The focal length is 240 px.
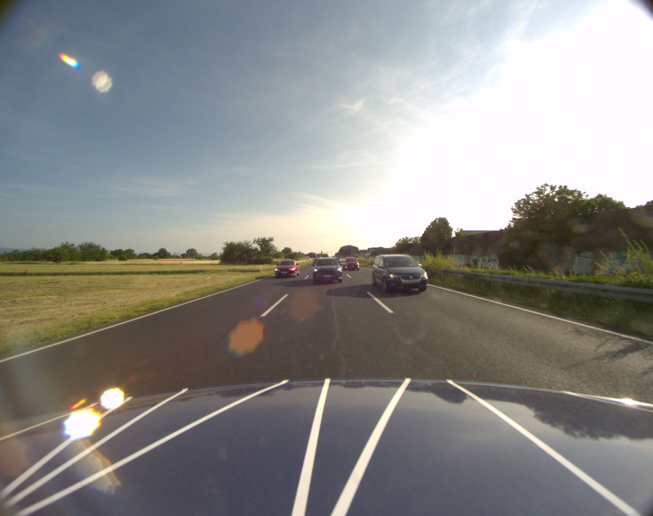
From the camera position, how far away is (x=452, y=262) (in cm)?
1438

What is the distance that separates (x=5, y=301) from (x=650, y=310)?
28.7 meters

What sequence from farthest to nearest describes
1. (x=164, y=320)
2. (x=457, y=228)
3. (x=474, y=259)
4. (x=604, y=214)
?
1. (x=457, y=228)
2. (x=474, y=259)
3. (x=604, y=214)
4. (x=164, y=320)

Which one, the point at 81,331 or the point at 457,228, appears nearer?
the point at 81,331

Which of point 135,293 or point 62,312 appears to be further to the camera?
point 135,293

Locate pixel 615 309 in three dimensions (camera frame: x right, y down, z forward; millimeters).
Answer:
(7026, 1244, 5723)

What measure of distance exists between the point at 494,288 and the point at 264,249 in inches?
2873

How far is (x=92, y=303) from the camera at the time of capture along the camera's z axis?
1327cm

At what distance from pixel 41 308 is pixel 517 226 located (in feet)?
140

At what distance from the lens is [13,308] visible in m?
12.4

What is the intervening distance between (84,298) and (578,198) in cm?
4603

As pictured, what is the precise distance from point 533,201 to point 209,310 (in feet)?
120

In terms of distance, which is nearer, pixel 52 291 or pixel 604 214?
pixel 52 291

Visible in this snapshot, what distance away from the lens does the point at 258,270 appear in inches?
1446

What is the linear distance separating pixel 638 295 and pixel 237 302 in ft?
37.5

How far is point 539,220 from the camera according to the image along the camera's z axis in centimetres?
2724

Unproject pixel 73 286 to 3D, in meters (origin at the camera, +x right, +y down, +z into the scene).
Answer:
(-23.48, 2.67, 22.11)

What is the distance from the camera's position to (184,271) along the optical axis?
36880mm

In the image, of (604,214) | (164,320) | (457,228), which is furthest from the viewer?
(457,228)

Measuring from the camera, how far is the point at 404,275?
37.7 ft

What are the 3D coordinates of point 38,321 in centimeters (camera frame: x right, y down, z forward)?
(-1130, 250, 935)

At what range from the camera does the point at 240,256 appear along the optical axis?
75.3 metres

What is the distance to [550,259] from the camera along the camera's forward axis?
31474mm
